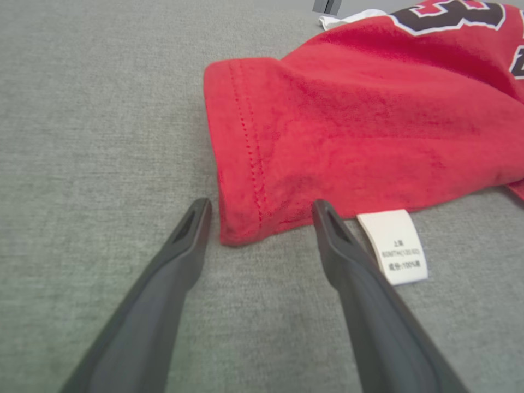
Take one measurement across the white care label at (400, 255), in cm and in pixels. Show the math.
Physical size ≈ 3.2 cm
Endpoints: (381, 212), (413, 281)
Size in pixels = √((413 - 381)² + (281 - 212)²) = 76 px
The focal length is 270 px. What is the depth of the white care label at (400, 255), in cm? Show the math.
Distance from the camera = focal length × physical size / size in pixels = 270 × 3.2 / 76 = 11.4 cm
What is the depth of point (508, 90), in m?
0.17
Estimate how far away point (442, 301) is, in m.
0.11
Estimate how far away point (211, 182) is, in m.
0.12
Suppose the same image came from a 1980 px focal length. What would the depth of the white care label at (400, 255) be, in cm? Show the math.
Distance from the camera = focal length × physical size / size in pixels = 1980 × 3.2 / 76 = 83.4 cm
